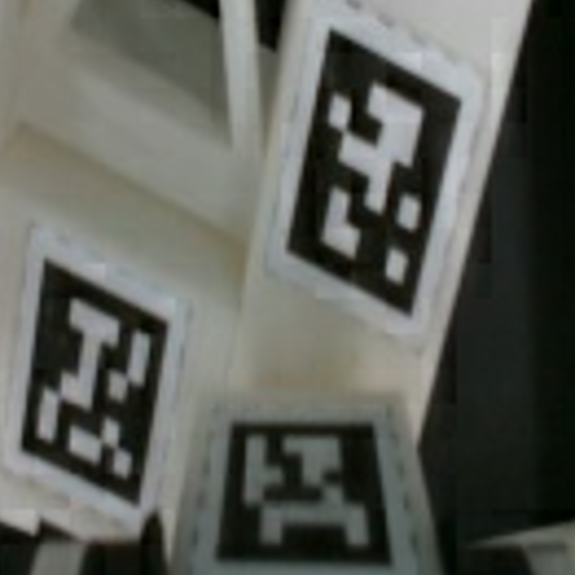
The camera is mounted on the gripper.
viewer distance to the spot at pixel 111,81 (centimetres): 10.4
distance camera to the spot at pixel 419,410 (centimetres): 10.7
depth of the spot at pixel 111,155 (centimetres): 10.6
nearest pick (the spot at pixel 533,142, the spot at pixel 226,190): spot at pixel 226,190
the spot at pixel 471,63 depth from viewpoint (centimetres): 9.6
